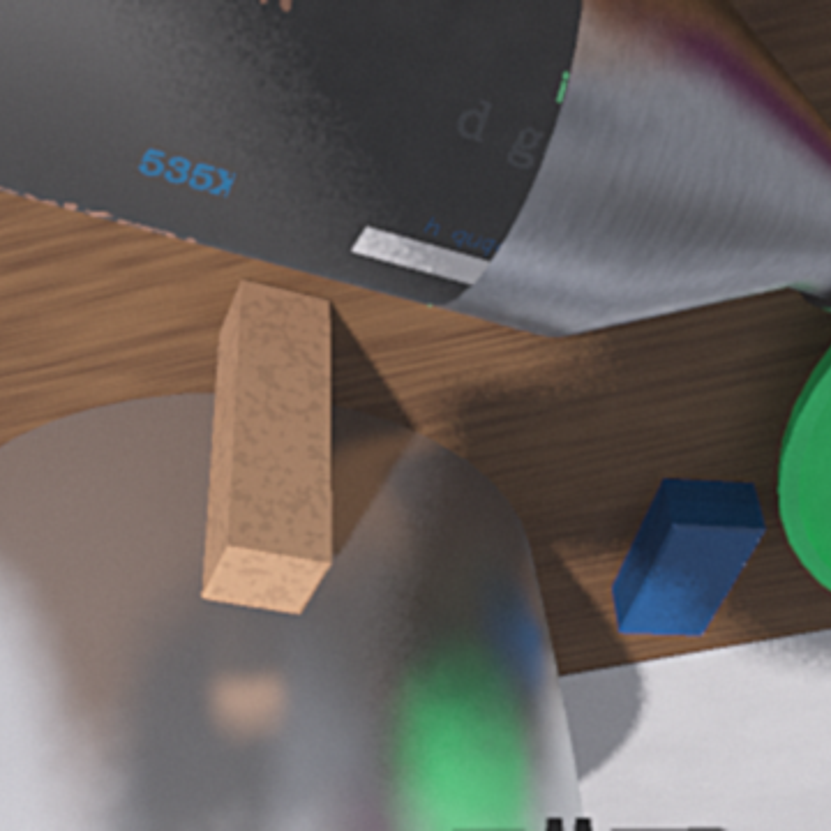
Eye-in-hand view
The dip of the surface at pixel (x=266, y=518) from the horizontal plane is 90°.
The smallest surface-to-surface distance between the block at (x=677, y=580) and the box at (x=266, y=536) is 101 mm.
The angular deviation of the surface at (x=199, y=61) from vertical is 67°.
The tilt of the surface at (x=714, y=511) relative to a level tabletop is 90°.
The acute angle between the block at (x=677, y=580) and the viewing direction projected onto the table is 11°.
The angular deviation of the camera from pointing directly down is 50°.
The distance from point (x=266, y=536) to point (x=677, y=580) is 145 mm.
